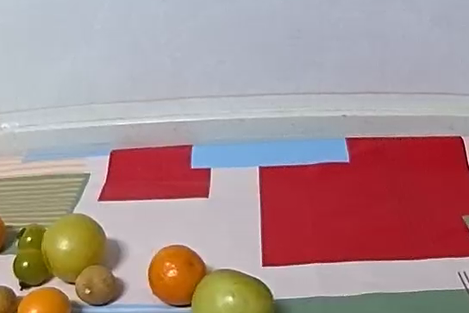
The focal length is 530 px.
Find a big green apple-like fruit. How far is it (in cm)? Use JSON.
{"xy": [232, 305], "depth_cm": 30.5}
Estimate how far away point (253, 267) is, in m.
0.40
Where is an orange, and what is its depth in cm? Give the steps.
Location: (175, 270)
Endpoints: (160, 299), (188, 248)
Size in pixels = sqrt((188 - 160)**2 + (299 - 248)**2) = 58 px
Actual size ~ 3.9 cm
Distance = focal length * actual size / size in pixels = 530 * 3.9 / 58 = 35.6 cm
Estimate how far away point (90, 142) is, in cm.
56.0
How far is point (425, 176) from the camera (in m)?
0.49
